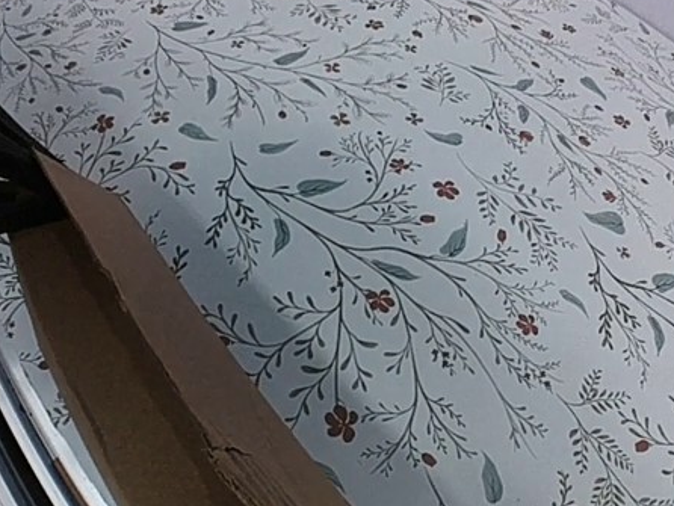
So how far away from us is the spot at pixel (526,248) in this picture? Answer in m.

I'd say 0.315 m.

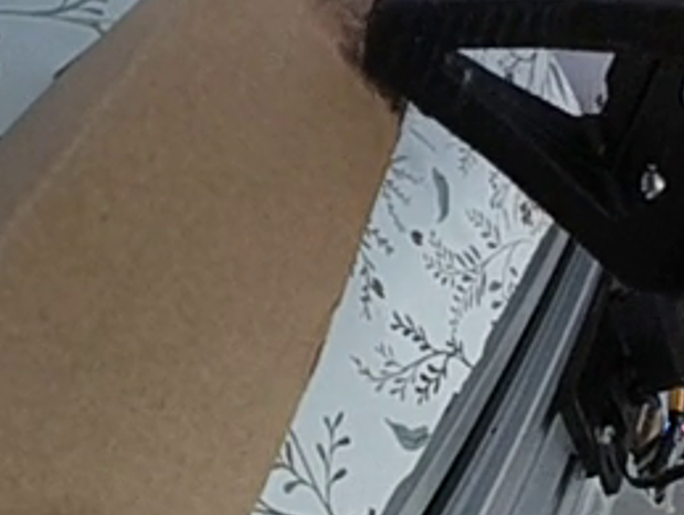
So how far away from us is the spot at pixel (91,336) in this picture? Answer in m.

I'd say 0.109 m.

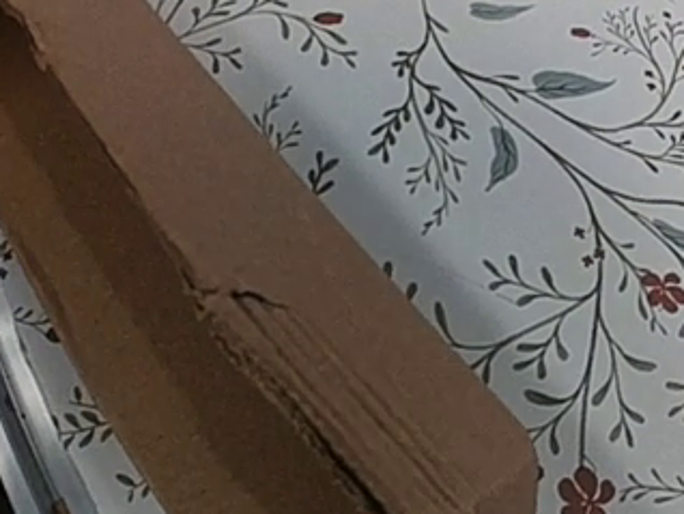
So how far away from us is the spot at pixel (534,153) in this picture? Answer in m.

I'd say 0.247 m.

